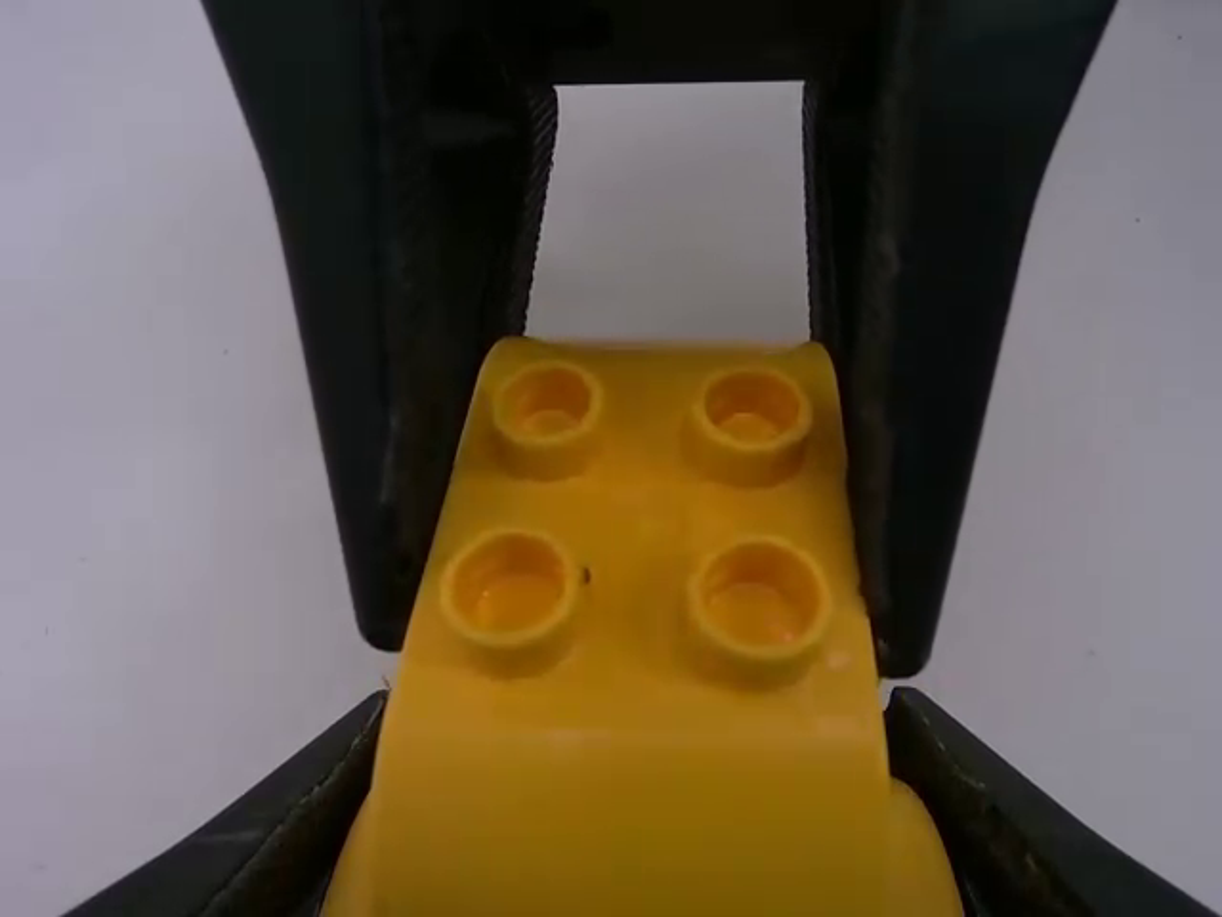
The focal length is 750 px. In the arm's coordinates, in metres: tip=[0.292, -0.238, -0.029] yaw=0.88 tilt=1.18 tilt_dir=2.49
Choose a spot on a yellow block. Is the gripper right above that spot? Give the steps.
Yellow block: pixel (640, 660)
Going straight down, the gripper lands at: (631, 736)
Error right in the image ≈ 0.005 m
Error up in the image ≈ -0.012 m (as if seen from straight overhead; perspective puts the point's pixel above the landing spot)
Image right, in the arm's axes = (cos(yaw), sin(yaw)) = (cos(0.88), sin(0.88)) = (0.637, 0.771)
Image up, in the arm's axes = (-sin(yaw), cos(yaw)) = (-0.771, 0.637)
Move = error right * image right + error up * image up = 0.005 * (0.637, 0.771) + (-0.012) * (-0.771, 0.637) = (0.012, -0.004) m
New position = tip + move = (0.292, -0.238) + (0.012, -0.004) = (0.304, -0.242) m
Distance to move = sqrt(0.012^2 + (-0.004)^2) = 0.013 m
Lined up (within 0.02 m)? 0.013 < 0.02, so yes
